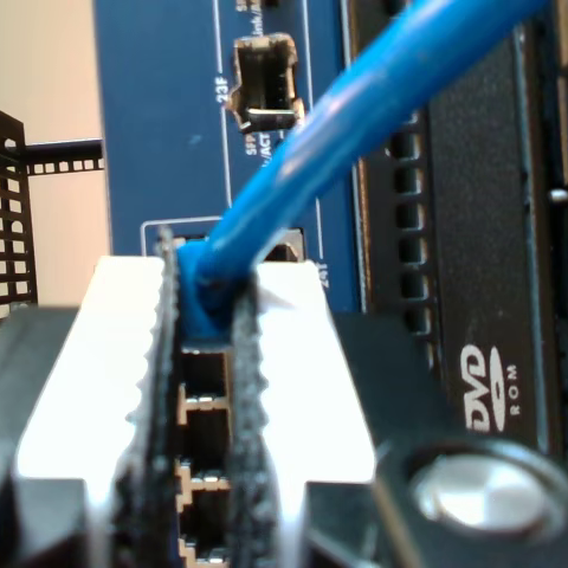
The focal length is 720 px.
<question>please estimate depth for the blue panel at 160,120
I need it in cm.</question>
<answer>13.4 cm.</answer>
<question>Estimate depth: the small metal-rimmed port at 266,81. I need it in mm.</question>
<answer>135 mm.</answer>
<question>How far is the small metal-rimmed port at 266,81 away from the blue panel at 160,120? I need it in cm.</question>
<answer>2.1 cm.</answer>
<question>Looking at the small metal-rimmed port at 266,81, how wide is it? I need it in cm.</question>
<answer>1.2 cm.</answer>
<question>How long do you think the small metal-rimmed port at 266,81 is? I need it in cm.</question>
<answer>1.7 cm.</answer>
